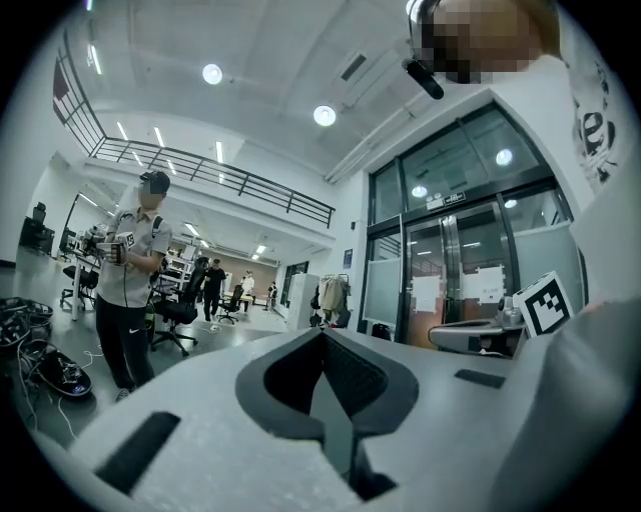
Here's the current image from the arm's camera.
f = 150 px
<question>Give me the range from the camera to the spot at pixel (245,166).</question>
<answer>3.67 meters.</answer>
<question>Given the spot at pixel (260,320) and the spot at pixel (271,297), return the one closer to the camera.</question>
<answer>The spot at pixel (260,320).</answer>
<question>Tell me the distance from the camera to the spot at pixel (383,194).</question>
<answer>3.68 meters.</answer>
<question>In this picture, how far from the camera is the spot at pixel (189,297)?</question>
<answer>1.44 meters.</answer>
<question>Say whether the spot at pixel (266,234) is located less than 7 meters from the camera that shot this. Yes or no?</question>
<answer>Yes.</answer>
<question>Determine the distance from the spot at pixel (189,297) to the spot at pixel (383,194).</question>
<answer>4.47 meters.</answer>
